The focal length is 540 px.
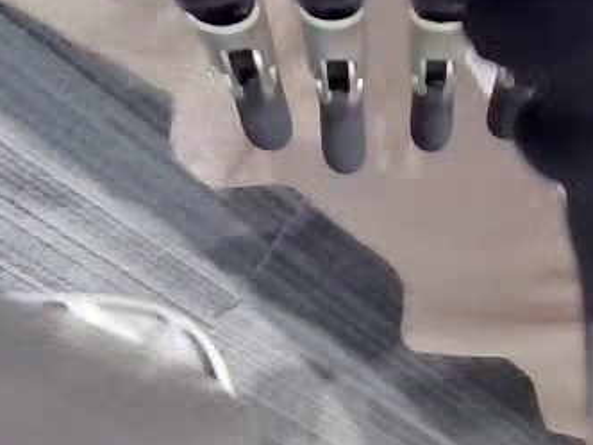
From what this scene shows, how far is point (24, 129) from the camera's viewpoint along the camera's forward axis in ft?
1.957

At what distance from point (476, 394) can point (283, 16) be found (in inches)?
26.95

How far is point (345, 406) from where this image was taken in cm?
68.9

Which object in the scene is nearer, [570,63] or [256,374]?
[570,63]

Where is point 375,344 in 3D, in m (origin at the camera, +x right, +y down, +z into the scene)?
(0.105, 0.160, 0.707)

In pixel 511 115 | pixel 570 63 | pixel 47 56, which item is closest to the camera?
pixel 570 63

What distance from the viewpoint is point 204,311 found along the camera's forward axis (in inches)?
25.18

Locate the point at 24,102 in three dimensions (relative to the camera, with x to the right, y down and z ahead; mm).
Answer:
(-262, -118, 598)

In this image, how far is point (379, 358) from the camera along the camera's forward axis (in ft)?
2.322

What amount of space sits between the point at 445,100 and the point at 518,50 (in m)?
0.103

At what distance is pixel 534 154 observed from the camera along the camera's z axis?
0.196 ft

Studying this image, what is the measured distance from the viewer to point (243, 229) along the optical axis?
0.657 metres

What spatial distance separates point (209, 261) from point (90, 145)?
0.559ft

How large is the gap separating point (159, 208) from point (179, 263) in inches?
2.52

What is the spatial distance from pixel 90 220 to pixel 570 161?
60.3 centimetres

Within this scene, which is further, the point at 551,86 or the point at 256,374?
the point at 256,374

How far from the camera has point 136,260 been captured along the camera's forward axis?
24.46 inches

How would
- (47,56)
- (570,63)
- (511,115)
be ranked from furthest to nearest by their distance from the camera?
(47,56) → (511,115) → (570,63)

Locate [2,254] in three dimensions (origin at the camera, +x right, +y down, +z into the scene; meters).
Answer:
(-0.275, 0.031, 0.586)

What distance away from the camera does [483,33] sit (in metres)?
0.059

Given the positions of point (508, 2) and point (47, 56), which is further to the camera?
point (47, 56)

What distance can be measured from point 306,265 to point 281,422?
0.620ft

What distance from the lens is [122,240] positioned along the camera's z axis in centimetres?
61.8
